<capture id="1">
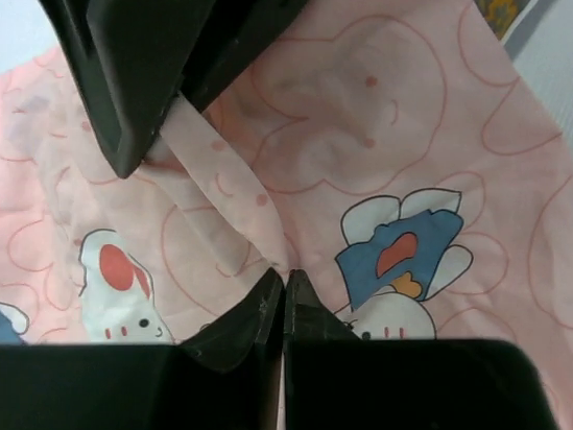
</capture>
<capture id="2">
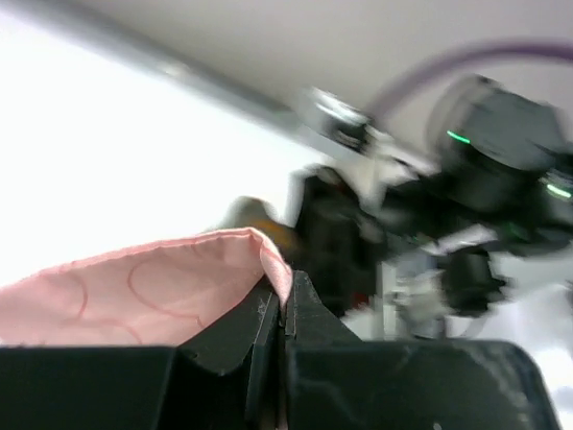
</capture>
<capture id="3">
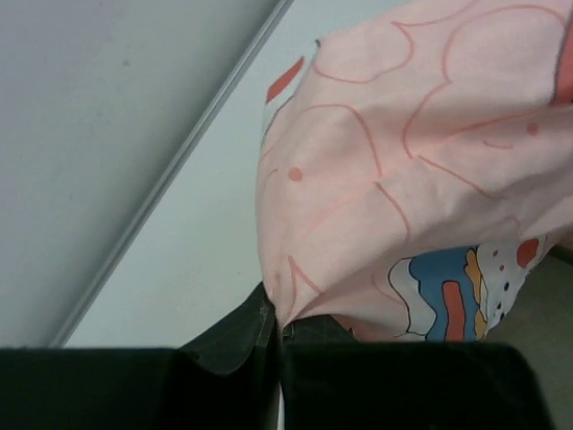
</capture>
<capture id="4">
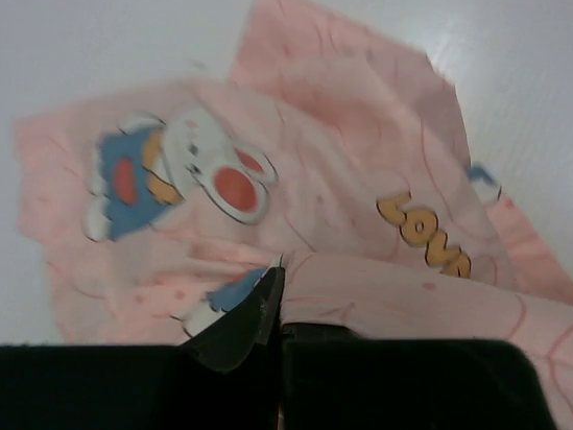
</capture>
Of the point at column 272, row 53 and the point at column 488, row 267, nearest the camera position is the point at column 488, row 267.
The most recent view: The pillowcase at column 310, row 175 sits 0.228 m from the camera.
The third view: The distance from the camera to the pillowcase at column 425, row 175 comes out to 0.101 m.
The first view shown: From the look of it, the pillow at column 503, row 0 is 0.158 m from the camera.
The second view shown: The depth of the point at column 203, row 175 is 0.560 m.
